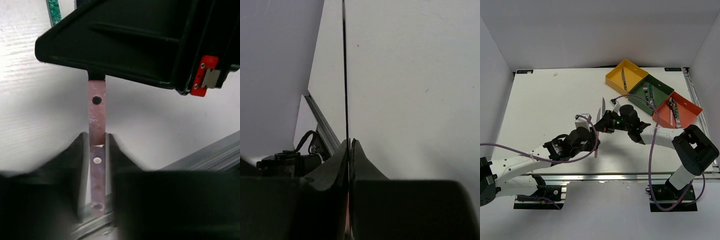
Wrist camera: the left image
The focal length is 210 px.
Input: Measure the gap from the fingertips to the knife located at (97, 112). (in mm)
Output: 26 mm.
